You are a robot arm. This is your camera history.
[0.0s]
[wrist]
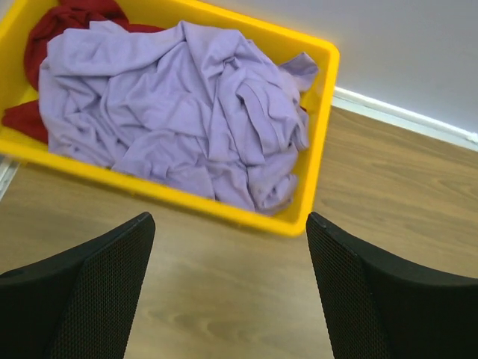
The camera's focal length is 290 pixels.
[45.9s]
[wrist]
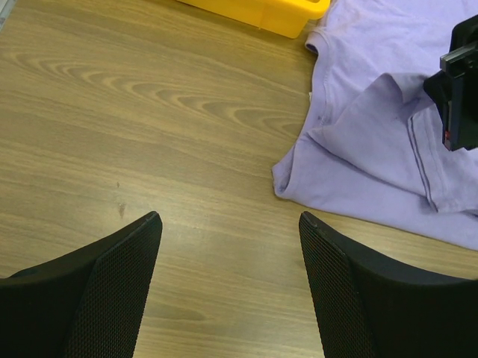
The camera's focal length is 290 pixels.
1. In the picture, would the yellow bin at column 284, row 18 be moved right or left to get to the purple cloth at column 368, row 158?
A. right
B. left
A
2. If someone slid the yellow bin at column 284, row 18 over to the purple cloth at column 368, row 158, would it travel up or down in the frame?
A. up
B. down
B
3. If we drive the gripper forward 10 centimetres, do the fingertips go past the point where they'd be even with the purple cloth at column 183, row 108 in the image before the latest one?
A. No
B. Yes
A
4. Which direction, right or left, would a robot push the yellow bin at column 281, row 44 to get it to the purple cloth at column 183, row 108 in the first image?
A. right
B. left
B
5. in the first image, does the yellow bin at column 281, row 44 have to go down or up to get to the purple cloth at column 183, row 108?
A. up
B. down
B
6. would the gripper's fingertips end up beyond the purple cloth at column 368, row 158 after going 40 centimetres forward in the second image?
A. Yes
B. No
A
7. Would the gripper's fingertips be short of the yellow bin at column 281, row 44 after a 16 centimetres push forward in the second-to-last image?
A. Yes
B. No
A
